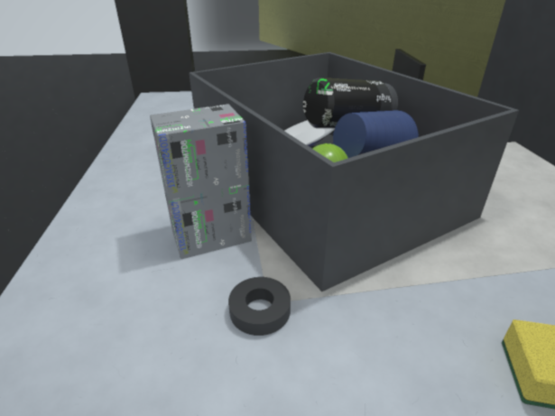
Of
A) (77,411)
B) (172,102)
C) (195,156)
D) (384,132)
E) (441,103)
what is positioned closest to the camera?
(77,411)

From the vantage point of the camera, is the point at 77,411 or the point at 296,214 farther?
the point at 296,214

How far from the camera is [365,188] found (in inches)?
16.01

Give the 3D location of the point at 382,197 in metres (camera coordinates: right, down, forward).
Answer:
(0.118, -0.012, 0.431)

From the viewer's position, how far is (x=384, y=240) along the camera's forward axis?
0.478 m

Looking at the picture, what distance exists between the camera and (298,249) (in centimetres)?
48.3

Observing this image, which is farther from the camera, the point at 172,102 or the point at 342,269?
the point at 172,102

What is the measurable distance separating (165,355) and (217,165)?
8.51 inches

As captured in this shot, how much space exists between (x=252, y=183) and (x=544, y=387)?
1.293 feet

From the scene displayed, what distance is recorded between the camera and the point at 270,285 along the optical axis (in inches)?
17.47

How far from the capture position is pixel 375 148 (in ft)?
1.689

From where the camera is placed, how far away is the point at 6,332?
414 mm

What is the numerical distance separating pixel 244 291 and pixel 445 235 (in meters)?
0.307

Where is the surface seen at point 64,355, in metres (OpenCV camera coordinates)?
(-0.218, 0.151, 0.391)

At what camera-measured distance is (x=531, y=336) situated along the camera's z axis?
0.365 m

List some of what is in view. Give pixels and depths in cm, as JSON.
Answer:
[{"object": "cup", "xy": [373, 131], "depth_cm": 50.6}, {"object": "box", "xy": [204, 177], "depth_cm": 45.9}, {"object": "jar", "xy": [345, 99], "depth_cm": 54.7}]

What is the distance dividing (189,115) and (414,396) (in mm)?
381

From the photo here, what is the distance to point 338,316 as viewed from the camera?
43.1cm
